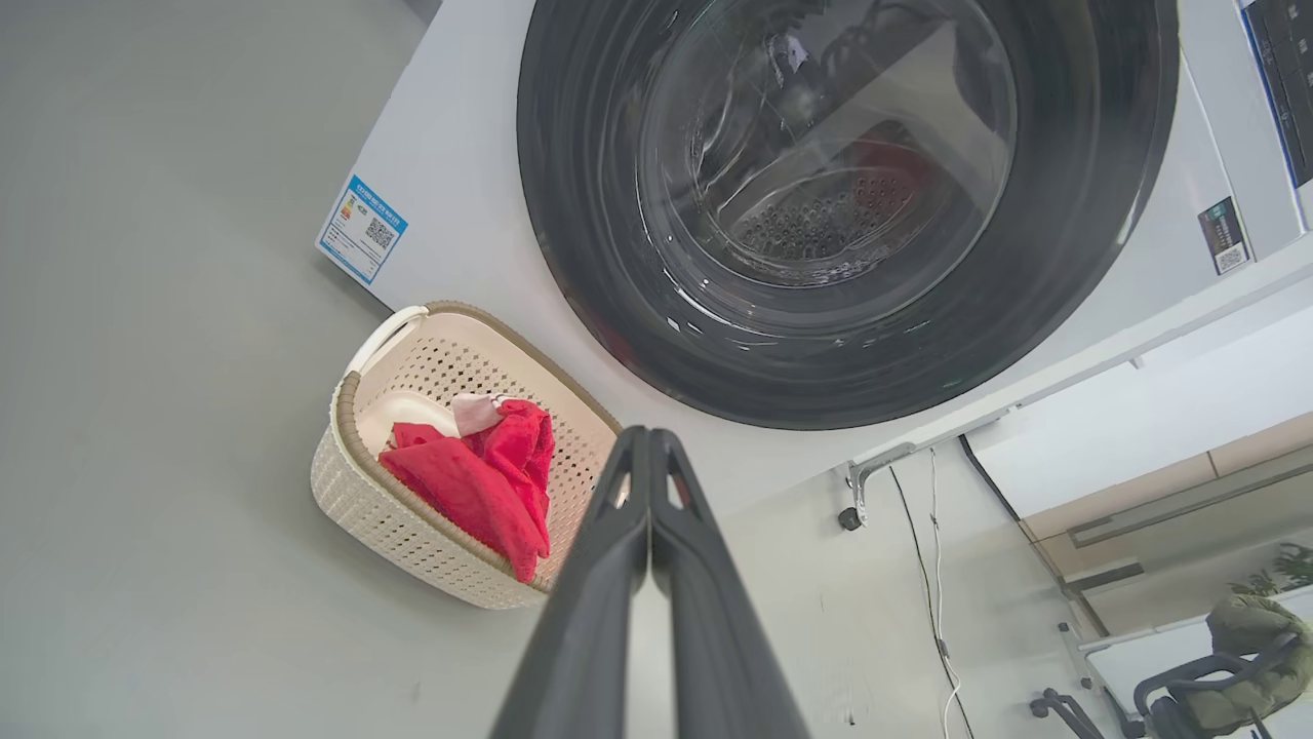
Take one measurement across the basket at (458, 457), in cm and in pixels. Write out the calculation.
Actual span ≈ 23.1 cm
Opposite edges: (403, 568), (519, 336)
Span in the image = √((519 − 403)² + (568 − 336)²) = 259 px
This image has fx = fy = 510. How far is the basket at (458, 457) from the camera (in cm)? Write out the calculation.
Depth = focal length × actual span ÷ span in the image = 510 × 23.1 ÷ 259 = 45.5 cm
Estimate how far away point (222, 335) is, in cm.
44.0
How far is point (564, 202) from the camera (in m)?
0.415
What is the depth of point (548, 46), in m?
0.355
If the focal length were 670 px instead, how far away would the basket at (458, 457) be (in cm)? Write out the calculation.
Depth = focal length × actual span ÷ span in the image = 670 × 23.1 ÷ 259 = 59.8 cm
